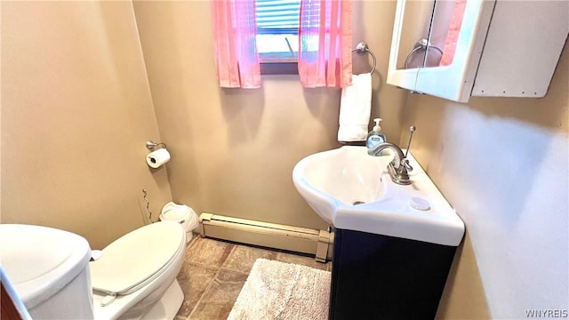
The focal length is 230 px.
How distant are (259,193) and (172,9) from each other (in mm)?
1194

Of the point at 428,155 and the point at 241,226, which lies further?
the point at 241,226

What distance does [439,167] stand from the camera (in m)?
0.85

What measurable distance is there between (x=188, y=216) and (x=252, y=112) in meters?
0.90

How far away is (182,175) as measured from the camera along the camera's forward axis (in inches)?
66.6

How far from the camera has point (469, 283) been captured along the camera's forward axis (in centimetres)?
64

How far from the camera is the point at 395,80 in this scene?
0.94m

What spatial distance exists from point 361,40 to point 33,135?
1.51 meters

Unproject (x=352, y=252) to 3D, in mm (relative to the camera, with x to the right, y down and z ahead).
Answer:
(221, 299, 758)

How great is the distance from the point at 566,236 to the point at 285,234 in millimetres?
1353

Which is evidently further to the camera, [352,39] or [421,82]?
[352,39]

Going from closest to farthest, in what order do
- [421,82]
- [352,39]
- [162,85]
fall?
[421,82] < [352,39] < [162,85]

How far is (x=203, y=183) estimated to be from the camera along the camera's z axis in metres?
1.68

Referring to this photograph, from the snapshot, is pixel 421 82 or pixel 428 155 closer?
pixel 421 82

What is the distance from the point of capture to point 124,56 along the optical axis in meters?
1.29

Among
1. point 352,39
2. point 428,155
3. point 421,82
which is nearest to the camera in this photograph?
point 421,82

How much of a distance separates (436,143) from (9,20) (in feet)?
5.36

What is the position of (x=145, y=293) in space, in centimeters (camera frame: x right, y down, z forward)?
(-58, 56, 97)

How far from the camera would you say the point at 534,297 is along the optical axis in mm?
441

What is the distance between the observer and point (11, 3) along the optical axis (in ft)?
2.77

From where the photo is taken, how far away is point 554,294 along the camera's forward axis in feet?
1.32

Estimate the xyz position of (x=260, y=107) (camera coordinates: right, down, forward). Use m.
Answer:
(-0.14, -0.32, 1.39)

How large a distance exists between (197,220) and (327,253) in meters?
0.98
